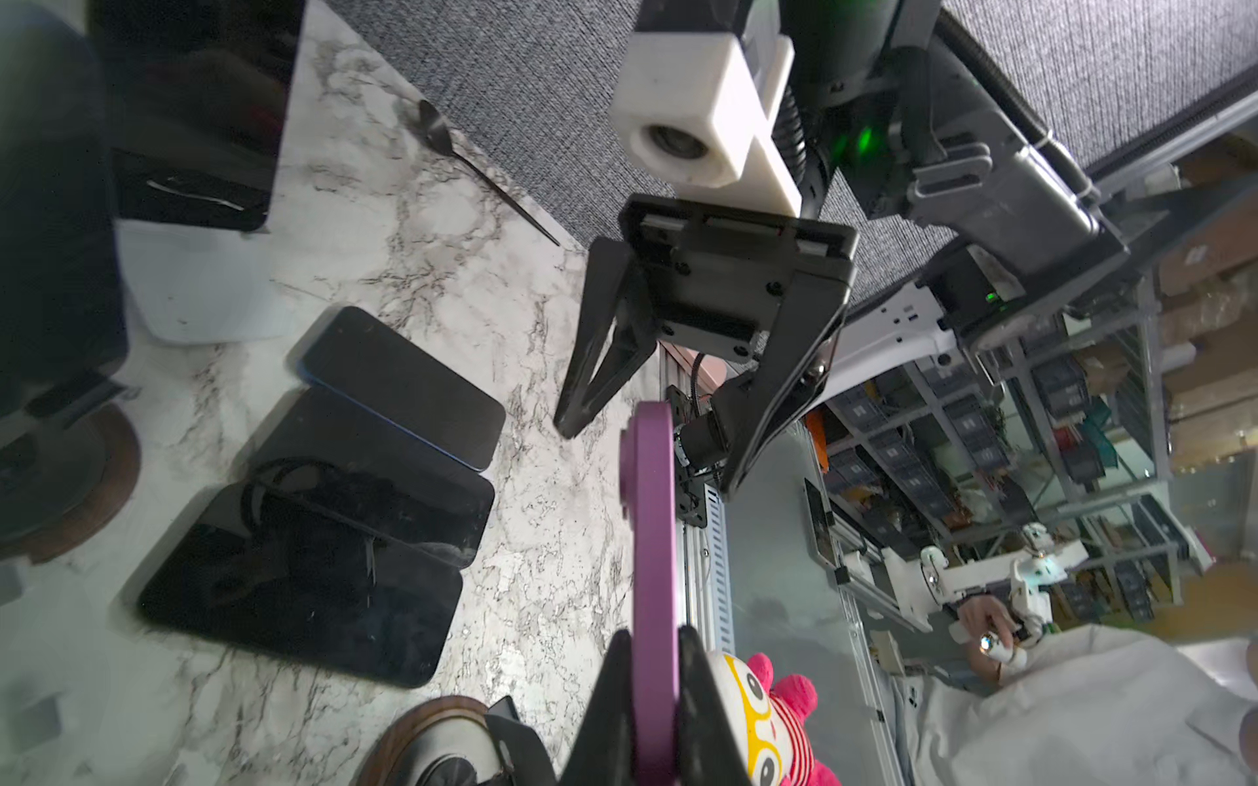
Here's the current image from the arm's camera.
[INFO] width of the phone located at <360, 358>: 6 cm
[INFO] distance between the phone located at <360, 358> and the spoon located at <434, 132>: 30 cm
[INFO] closest to lens, the phone located at <360, 358> or the spoon located at <434, 132>: the phone
